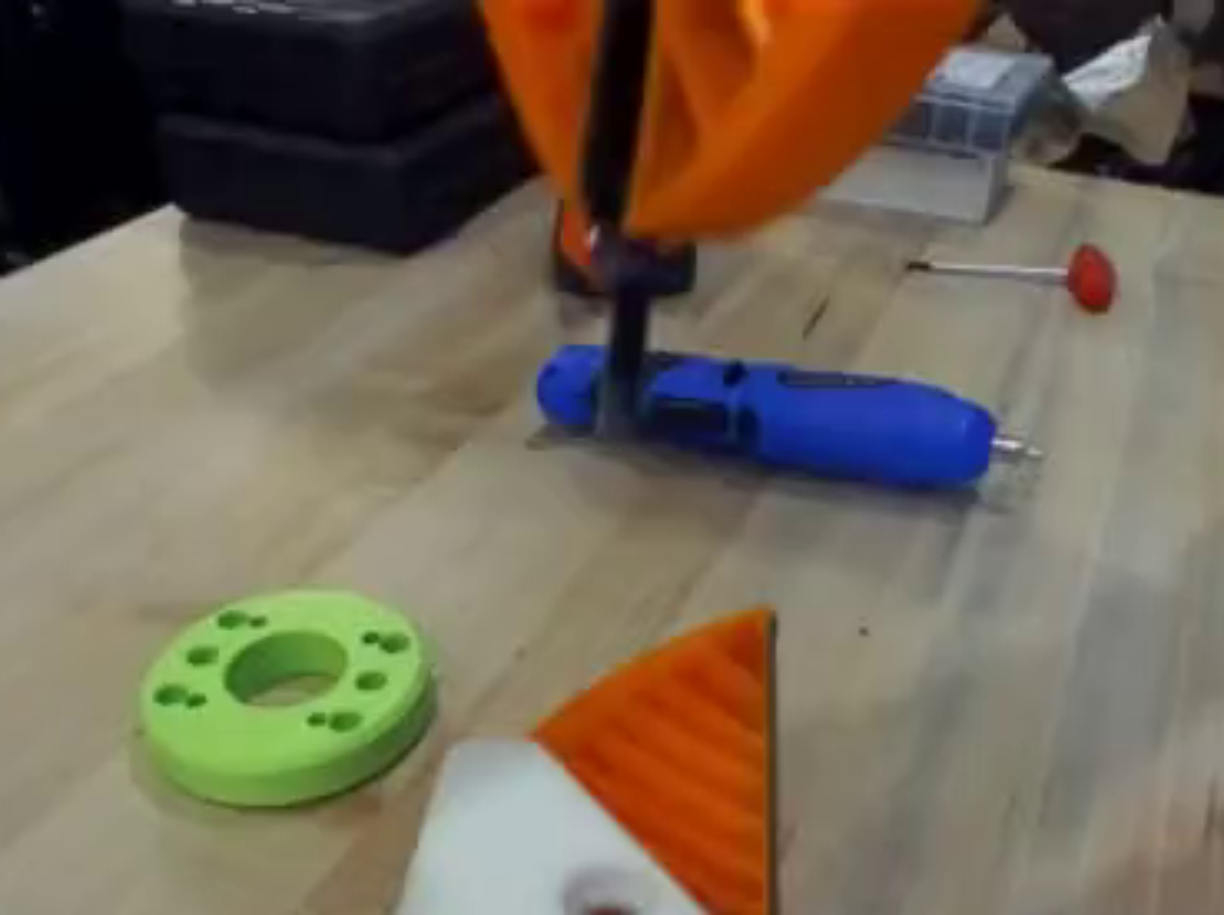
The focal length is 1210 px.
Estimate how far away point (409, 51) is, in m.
0.676
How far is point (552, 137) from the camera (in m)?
0.137
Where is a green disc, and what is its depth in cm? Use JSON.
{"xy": [286, 697], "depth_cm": 40.5}
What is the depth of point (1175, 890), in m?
0.365
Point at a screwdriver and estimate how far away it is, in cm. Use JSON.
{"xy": [1089, 276], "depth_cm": 71.0}
